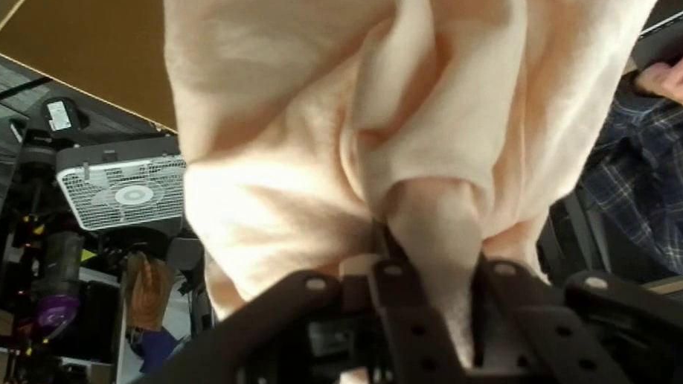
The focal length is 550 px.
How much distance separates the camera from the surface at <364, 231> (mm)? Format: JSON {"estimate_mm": 152}
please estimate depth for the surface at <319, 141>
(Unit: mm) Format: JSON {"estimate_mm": 149}
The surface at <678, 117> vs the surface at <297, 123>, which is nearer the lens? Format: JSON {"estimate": "surface at <297, 123>"}
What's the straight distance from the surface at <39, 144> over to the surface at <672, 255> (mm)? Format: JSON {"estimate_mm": 2074}
